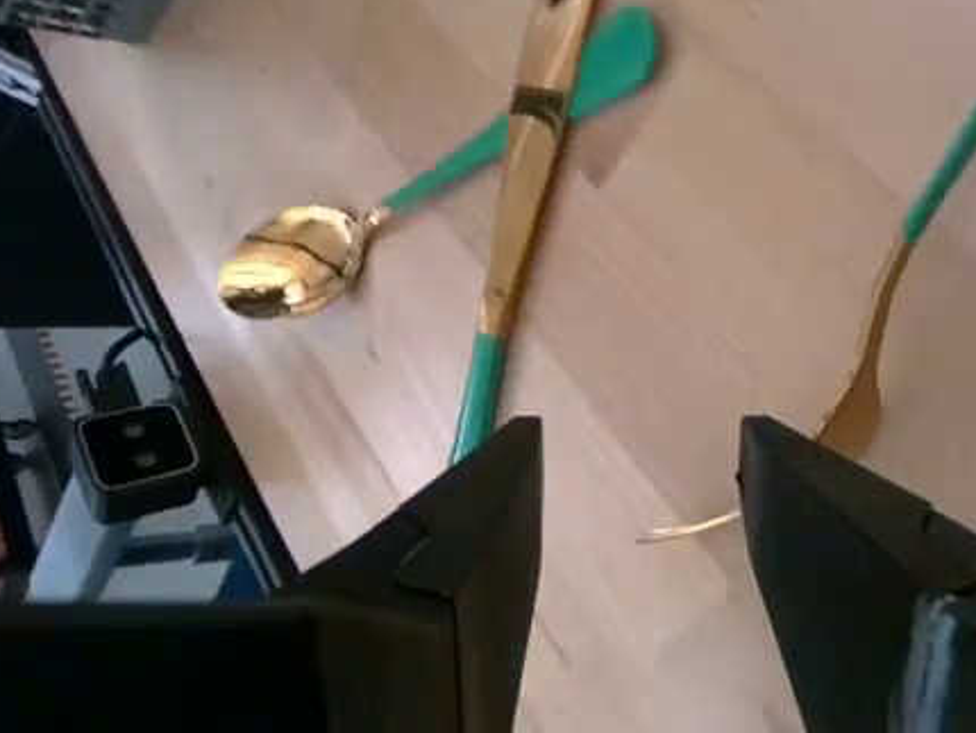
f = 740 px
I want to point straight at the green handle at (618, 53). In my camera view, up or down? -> up
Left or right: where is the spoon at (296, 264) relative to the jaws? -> left
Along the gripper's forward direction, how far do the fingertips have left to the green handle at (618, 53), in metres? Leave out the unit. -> 0.107
